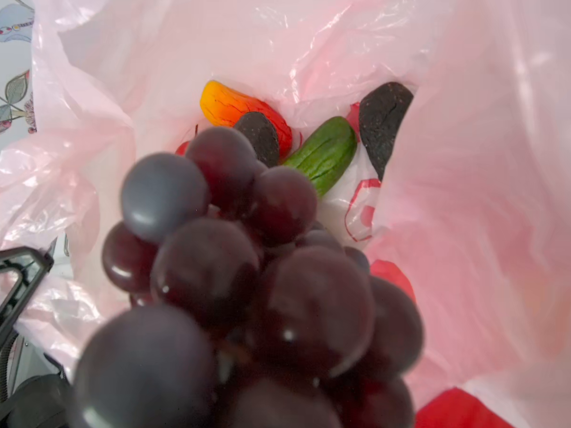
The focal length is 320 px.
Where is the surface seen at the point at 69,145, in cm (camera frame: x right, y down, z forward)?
(-11.7, -3.5, 16.2)

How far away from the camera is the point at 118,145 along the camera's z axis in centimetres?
18.2

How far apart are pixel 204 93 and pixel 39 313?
0.798ft

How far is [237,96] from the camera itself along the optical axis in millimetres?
322

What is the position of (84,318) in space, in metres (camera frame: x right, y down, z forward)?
(-0.118, 0.057, 0.176)

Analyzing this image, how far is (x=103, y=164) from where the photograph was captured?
175 mm

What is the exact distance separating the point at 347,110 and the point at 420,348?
10.04 inches

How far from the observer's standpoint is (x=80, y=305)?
175 mm

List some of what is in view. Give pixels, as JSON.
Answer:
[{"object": "plastic bag", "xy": [502, 135]}, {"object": "grapes", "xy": [246, 312]}]

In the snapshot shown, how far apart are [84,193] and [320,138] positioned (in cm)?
19.2

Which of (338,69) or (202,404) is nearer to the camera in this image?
(202,404)

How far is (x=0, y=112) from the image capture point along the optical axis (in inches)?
18.49

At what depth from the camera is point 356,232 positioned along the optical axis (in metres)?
0.313

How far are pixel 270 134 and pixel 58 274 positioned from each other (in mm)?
190

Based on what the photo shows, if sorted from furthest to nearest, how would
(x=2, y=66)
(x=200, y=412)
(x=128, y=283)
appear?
1. (x=2, y=66)
2. (x=128, y=283)
3. (x=200, y=412)

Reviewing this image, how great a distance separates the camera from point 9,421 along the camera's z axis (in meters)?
0.327

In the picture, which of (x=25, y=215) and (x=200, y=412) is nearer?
(x=200, y=412)

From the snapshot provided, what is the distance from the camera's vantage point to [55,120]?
0.565ft
